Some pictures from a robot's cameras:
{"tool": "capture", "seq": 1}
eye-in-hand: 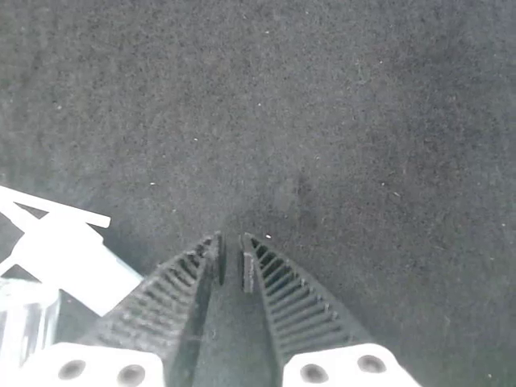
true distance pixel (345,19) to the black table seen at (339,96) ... 0.036 metres.
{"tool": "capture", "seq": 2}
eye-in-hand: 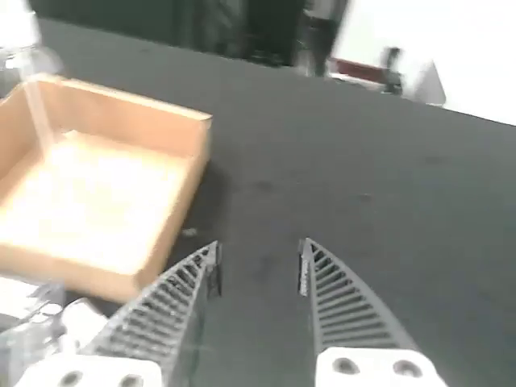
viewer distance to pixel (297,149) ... 0.350 metres.
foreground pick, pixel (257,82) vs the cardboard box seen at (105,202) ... The cardboard box seen at (105,202).
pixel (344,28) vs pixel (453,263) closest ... Pixel (453,263).
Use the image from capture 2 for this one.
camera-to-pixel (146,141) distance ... 0.318 metres.
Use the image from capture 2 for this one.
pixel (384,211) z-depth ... 0.320 metres.
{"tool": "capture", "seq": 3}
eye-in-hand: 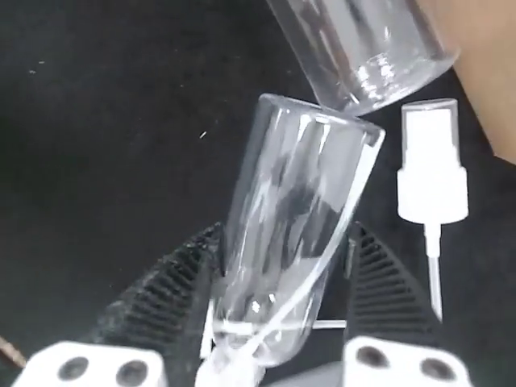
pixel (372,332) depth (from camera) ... 0.085 metres.
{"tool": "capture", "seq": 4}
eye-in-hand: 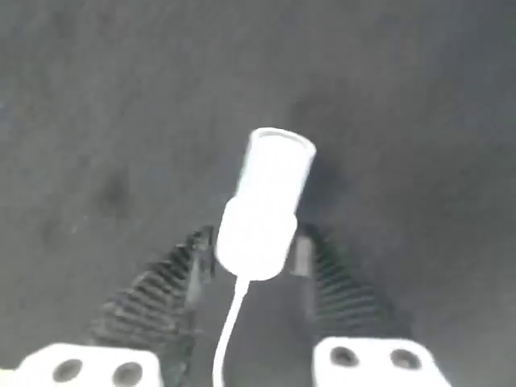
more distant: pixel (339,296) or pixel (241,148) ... Pixel (241,148).
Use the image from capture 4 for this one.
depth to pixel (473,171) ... 0.150 metres.
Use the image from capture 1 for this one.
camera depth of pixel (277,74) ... 0.163 metres.
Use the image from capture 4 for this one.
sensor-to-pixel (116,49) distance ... 0.132 metres.
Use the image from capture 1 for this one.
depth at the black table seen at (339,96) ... 0.164 metres.
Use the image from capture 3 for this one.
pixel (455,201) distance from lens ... 0.123 metres.
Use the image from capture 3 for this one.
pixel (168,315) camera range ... 0.094 metres.
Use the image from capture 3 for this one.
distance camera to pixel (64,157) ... 0.138 metres.
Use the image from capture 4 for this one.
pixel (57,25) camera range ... 0.129 metres.
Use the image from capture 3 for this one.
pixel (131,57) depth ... 0.127 metres.
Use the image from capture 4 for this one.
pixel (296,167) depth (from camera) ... 0.116 metres.
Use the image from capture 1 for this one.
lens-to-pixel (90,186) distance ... 0.153 metres.
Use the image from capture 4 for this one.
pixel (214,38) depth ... 0.131 metres.
